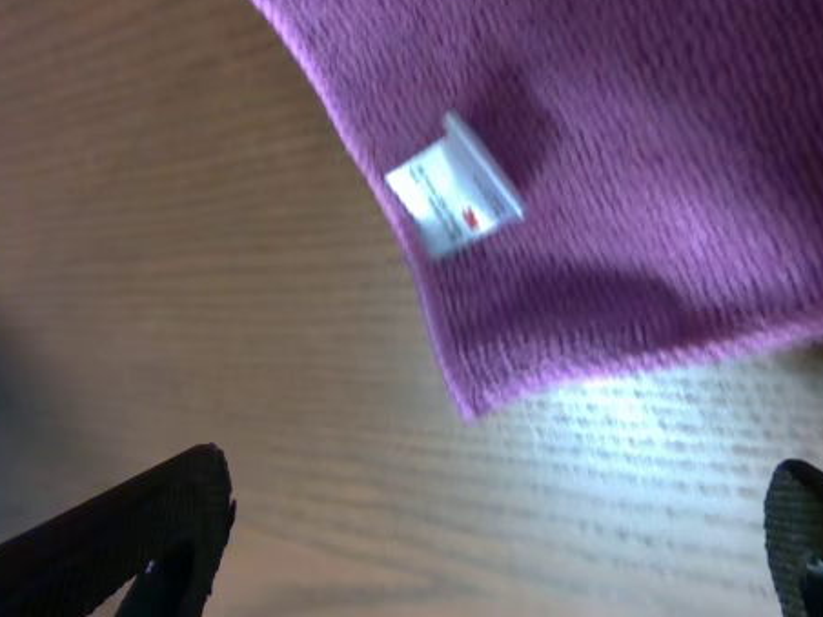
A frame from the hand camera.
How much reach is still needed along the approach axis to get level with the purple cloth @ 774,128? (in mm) 24mm
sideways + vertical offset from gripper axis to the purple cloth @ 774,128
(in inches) 1.8in right, 2.2in up
